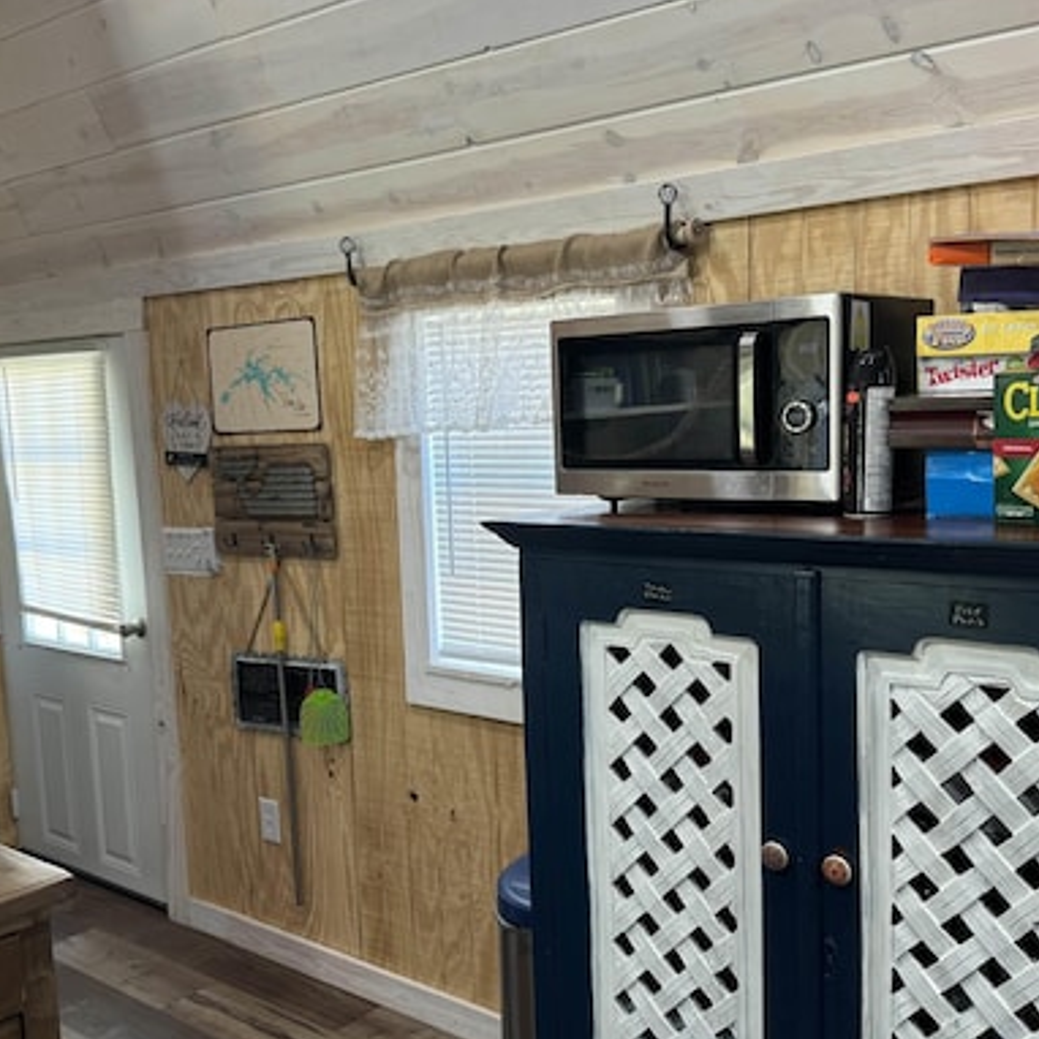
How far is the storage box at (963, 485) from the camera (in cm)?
178.8
